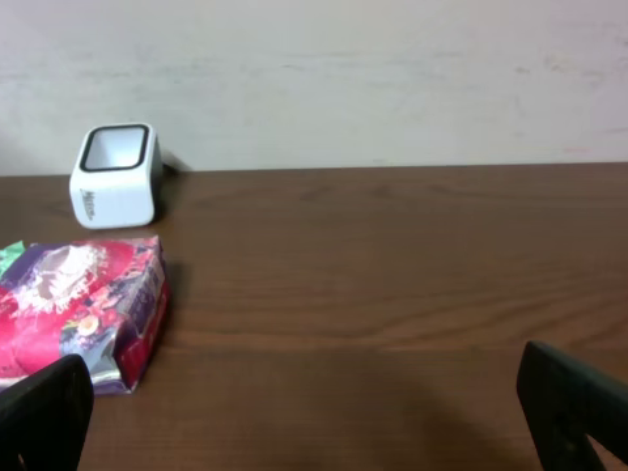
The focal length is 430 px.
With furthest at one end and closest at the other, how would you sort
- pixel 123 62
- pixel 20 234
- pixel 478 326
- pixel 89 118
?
pixel 89 118, pixel 123 62, pixel 20 234, pixel 478 326

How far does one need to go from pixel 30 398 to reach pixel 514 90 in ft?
2.016

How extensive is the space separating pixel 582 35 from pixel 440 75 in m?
0.172

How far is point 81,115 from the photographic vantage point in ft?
1.843

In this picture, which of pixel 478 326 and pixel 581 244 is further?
pixel 581 244

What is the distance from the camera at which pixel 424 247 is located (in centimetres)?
43.1

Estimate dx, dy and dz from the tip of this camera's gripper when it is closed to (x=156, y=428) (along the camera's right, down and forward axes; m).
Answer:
(-0.095, 0.087, 0.168)

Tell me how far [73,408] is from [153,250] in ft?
0.865

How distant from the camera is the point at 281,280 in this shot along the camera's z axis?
390 mm

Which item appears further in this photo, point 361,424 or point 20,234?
point 20,234

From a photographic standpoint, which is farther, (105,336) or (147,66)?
(147,66)

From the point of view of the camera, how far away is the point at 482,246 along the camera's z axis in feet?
1.418

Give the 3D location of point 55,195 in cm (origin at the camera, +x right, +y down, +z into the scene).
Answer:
(-34.5, -5.3, 54.8)

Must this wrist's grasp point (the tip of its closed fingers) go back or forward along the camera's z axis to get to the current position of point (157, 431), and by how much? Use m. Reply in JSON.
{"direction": "forward", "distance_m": 0.167}

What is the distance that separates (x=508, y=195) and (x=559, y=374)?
1.609 ft

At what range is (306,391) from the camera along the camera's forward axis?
11.26 inches

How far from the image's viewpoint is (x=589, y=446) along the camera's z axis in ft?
0.273

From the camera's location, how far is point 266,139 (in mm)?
584

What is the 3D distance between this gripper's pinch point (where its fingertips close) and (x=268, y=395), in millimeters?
205

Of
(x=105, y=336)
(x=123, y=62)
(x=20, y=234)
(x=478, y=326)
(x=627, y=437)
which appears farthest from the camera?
(x=123, y=62)

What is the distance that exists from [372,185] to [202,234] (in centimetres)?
22.9

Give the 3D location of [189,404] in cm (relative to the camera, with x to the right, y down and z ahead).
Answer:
(-8.3, 11.2, 27.7)

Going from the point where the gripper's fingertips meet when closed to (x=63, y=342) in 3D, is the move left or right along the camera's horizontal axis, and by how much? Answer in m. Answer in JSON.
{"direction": "left", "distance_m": 0.152}

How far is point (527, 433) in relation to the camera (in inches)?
10.23

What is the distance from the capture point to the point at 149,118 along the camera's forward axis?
0.566 metres

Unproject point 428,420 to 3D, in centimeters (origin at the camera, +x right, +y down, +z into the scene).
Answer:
(7.1, 11.6, 26.8)

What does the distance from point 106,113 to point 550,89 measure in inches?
23.11
